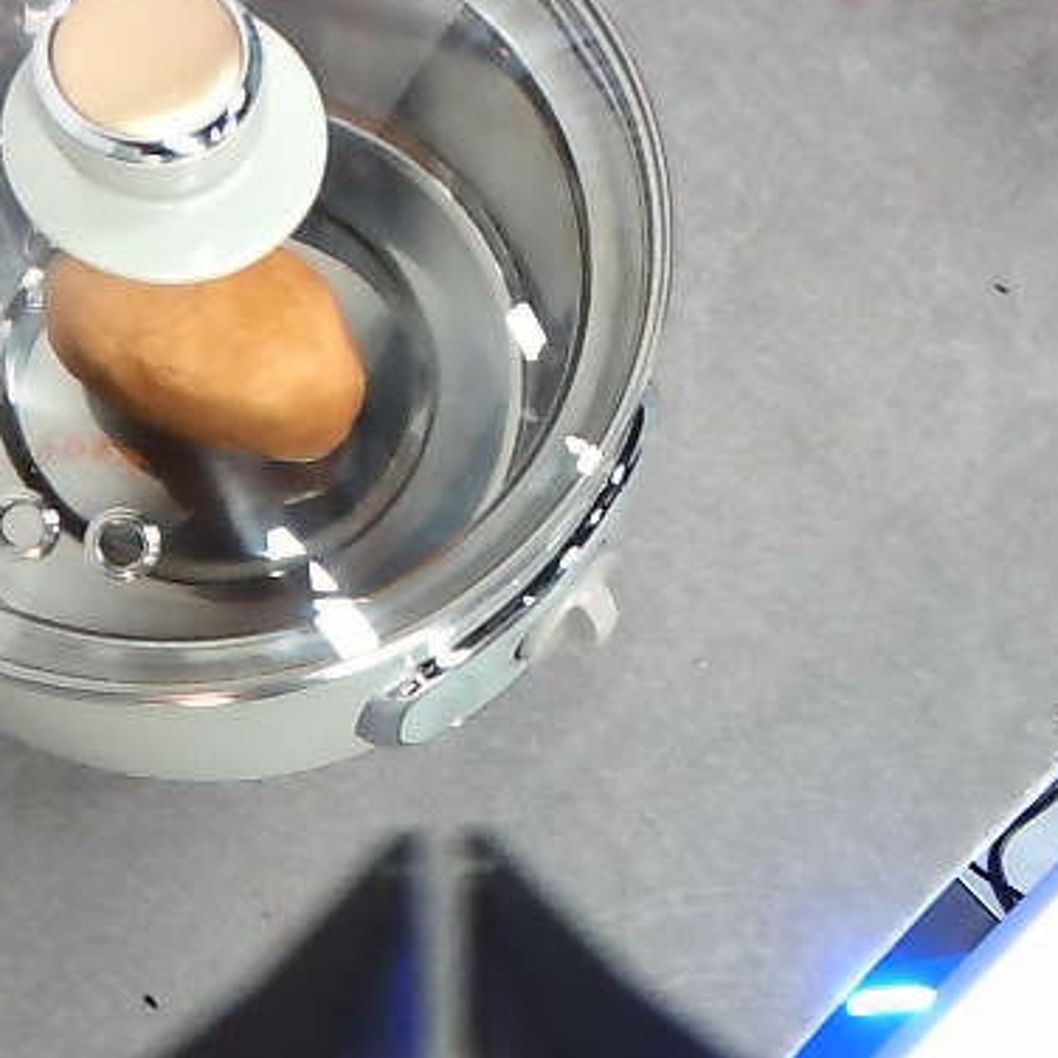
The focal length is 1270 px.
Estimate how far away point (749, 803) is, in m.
0.428
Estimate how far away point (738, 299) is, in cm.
47.2
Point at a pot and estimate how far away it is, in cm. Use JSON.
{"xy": [448, 679], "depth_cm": 32.2}
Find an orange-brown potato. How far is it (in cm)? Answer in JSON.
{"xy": [209, 355], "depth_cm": 34.3}
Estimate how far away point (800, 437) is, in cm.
46.0
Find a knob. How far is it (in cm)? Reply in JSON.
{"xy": [158, 88], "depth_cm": 25.4}
